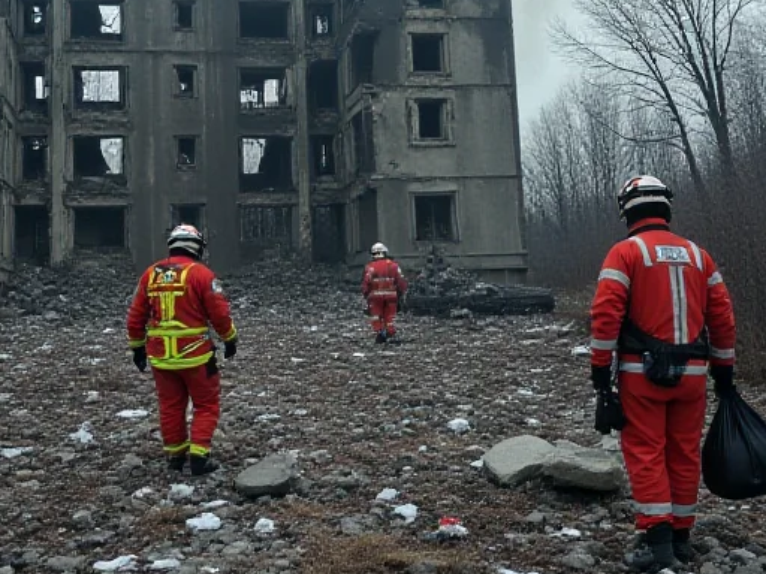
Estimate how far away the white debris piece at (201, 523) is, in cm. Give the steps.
Edge pixels: (185, 523), (222, 521)
True span ≈ 23.1 cm
Span in the image = √((222 - 185)² + (523 - 521)²) = 37 px
Focal length ≈ 850 px
Distance from the camera = focal length × true span / span in the image = 850 × 23.1 / 37 = 530.7 cm
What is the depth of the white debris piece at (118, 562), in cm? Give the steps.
Edge pixels: (93, 568), (137, 560)
True span ≈ 25.4 cm
Span in the image = √((137 - 93)² + (568 - 560)²) = 45 px
Distance from the camera = focal length × true span / span in the image = 850 × 25.4 / 45 = 479.8 cm
